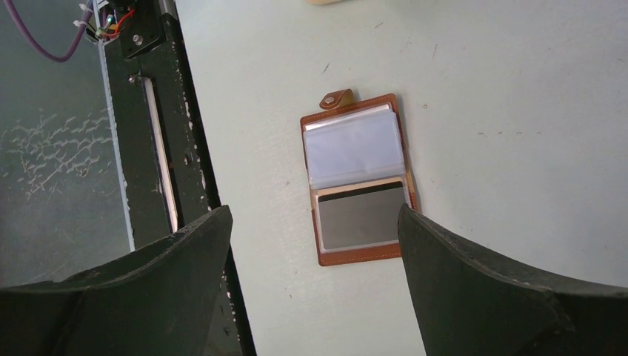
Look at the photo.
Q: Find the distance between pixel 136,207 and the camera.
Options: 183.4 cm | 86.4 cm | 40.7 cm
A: 40.7 cm
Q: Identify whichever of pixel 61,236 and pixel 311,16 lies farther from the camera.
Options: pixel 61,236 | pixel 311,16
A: pixel 61,236
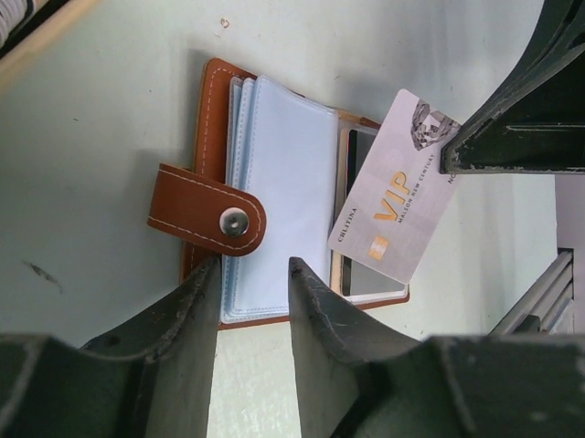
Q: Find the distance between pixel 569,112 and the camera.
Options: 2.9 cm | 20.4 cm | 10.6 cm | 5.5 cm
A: 20.4 cm
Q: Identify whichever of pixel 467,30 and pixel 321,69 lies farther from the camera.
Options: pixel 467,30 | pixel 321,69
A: pixel 467,30
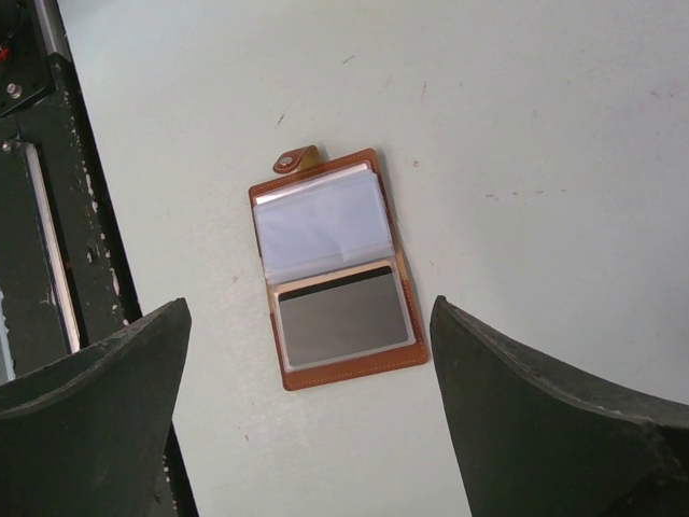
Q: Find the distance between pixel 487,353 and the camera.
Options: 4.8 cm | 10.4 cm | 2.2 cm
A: 10.4 cm
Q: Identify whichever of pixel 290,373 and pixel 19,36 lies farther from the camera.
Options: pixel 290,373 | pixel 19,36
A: pixel 19,36
